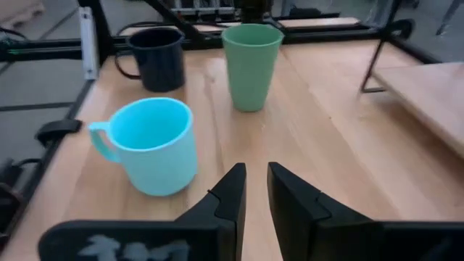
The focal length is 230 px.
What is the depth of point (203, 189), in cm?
28.6
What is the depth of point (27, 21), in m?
3.23
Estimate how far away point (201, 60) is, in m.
0.54
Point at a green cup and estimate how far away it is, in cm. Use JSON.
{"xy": [251, 65], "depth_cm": 32.8}
